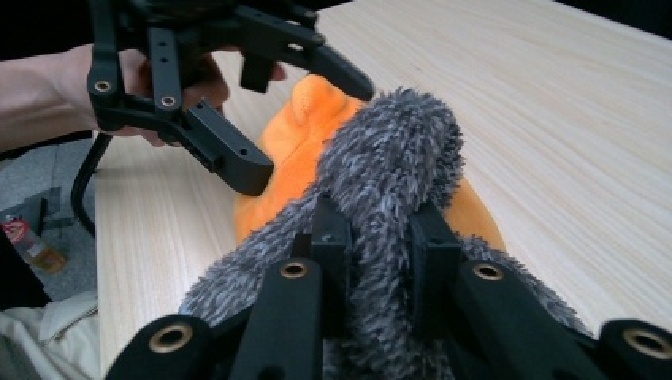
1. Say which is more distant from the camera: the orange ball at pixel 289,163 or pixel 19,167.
Pixel 19,167 is more distant.
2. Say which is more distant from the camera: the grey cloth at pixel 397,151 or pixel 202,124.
Pixel 202,124 is more distant.
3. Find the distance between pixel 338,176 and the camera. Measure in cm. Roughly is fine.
Around 9 centimeters.
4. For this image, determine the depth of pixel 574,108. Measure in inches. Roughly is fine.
Estimated at 12 inches.
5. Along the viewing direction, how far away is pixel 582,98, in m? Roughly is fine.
The camera is 0.32 meters from pixel 582,98.
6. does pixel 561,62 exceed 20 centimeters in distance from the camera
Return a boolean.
True
